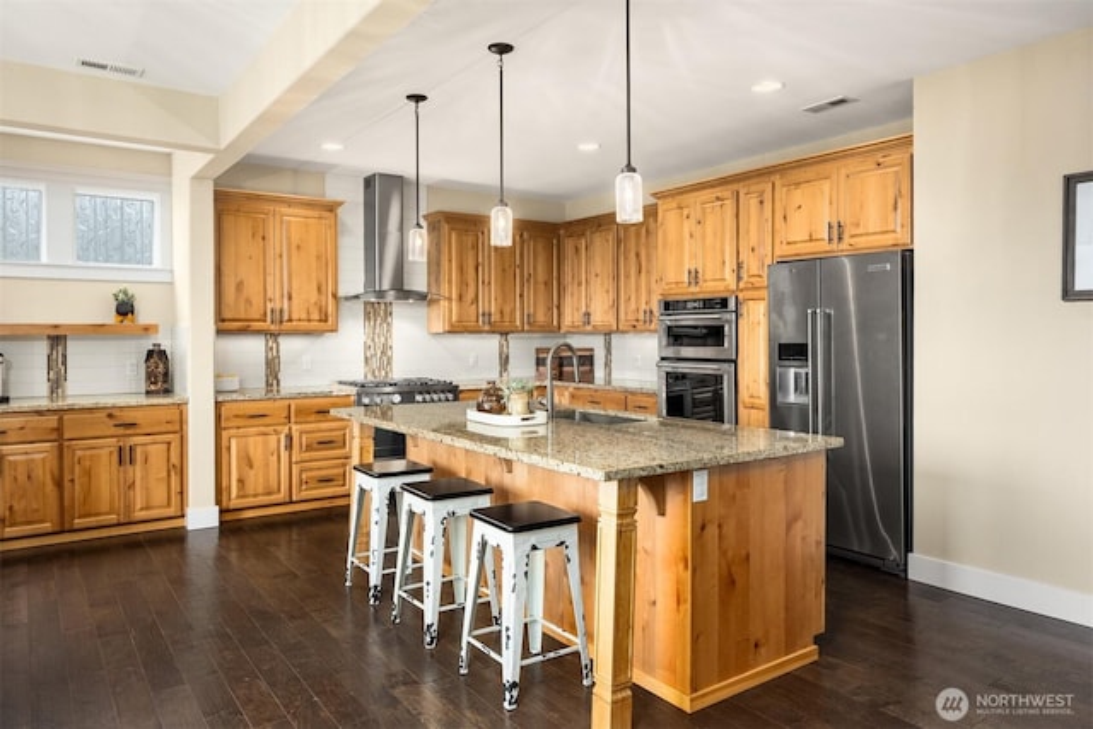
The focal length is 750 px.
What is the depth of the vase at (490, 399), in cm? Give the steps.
Edge pixels: (491, 380), (491, 413)
True size ≈ 15.7 cm
Apparent size = 413 - 380 = 33 px
Depth = focal length × true size / apparent size = 750 × 15.7 / 33 = 356.8 cm
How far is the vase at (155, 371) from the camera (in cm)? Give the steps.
Edge pixels: (156, 342), (158, 394)
True size ≈ 38.9 cm
Apparent size = √((158 - 156)² + (394 - 342)²) = 52 px
Depth = focal length × true size / apparent size = 750 × 38.9 / 52 = 561.1 cm
